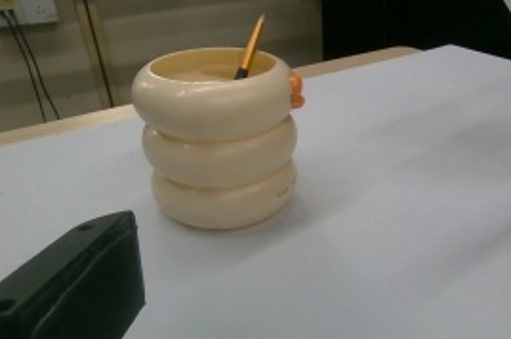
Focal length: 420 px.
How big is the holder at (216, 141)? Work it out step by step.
Actual size: about 12.9 cm
Edge pixels: (194, 50), (259, 222)
Apparent size = sqrt((259 - 194)^2 + (222 - 50)^2) = 184 px
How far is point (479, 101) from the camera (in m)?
0.472
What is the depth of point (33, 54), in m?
1.244
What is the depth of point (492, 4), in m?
1.113
